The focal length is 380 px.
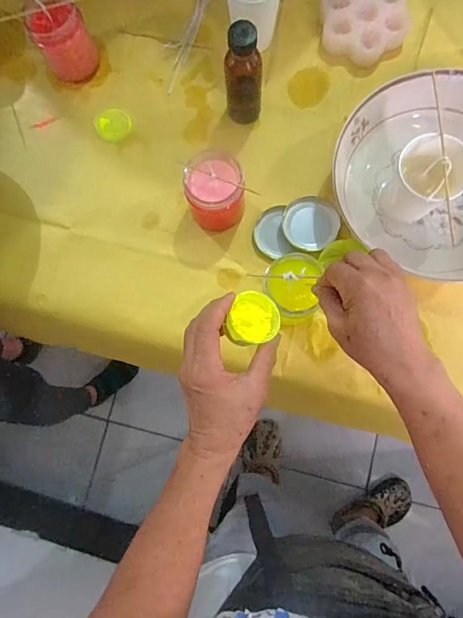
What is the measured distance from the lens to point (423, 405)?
298 millimetres

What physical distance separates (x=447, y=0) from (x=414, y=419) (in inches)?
21.18

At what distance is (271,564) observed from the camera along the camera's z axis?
389 millimetres

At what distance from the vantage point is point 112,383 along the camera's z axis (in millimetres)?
1088

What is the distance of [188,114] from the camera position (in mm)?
509

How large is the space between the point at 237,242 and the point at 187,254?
0.064m

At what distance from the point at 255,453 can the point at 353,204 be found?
77.2 cm

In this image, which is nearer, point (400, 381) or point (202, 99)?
point (400, 381)

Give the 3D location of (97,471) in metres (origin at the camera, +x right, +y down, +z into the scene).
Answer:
(-0.376, 0.455, 1.066)

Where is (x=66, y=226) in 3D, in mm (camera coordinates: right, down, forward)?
(-211, -105, 492)

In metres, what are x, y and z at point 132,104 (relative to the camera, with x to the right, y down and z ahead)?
(-0.130, -0.268, 0.507)

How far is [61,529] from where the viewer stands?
904mm

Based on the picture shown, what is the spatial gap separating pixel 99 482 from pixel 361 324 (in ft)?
3.272

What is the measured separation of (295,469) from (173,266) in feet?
2.555

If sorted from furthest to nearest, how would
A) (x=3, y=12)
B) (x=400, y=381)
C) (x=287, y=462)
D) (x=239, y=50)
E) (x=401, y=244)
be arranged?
1. (x=287, y=462)
2. (x=3, y=12)
3. (x=401, y=244)
4. (x=239, y=50)
5. (x=400, y=381)

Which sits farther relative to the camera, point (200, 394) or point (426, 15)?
point (426, 15)

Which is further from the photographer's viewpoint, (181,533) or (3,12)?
(3,12)

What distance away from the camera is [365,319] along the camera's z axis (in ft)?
1.044

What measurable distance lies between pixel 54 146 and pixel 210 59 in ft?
0.765

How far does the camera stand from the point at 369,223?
18.39 inches

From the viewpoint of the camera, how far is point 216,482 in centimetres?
32.7

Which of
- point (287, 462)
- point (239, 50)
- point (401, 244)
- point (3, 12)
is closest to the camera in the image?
point (239, 50)

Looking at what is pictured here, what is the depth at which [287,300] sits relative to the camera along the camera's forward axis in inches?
16.79
